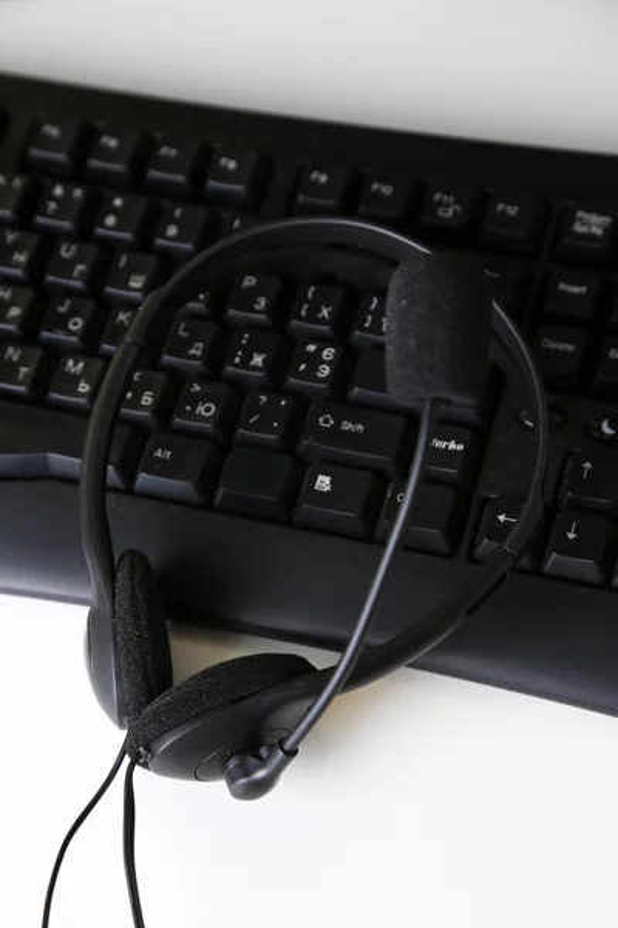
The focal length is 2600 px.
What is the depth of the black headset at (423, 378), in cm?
67.2
